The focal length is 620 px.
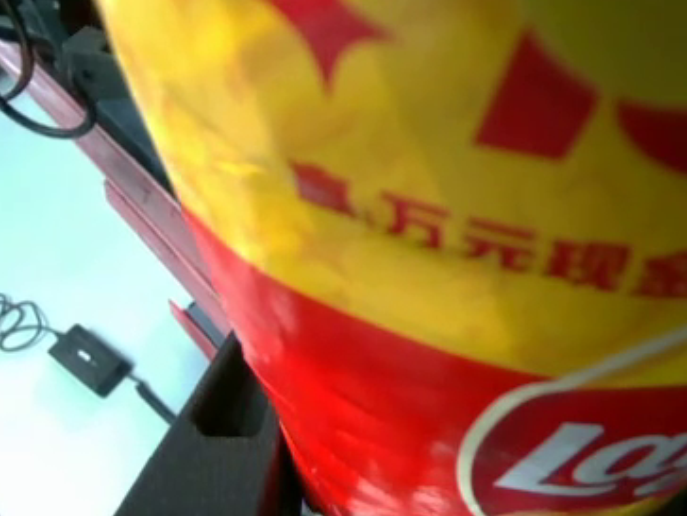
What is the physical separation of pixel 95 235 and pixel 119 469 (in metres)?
0.671

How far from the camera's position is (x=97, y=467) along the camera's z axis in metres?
1.390

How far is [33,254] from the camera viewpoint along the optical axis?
1.790 m

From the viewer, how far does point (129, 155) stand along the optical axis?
0.483m

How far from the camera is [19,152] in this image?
205.4cm

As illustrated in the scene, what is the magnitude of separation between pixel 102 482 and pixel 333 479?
145.5 cm

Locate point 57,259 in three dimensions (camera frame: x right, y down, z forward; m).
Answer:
(-0.753, 0.006, 1.753)

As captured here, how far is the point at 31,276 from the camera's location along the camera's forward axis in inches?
68.66

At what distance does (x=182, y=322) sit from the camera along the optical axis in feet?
4.891

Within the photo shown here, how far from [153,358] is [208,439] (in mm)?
1488

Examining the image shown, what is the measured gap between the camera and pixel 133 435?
1.406m

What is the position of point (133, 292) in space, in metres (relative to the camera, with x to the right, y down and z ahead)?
(-0.518, 0.086, 1.620)

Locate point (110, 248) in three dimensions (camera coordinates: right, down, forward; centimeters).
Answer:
(-60.7, -2.4, 172.1)

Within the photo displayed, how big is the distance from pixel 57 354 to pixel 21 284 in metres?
0.279

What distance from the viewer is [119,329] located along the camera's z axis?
156.9 centimetres

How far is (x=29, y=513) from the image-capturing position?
54.25 inches
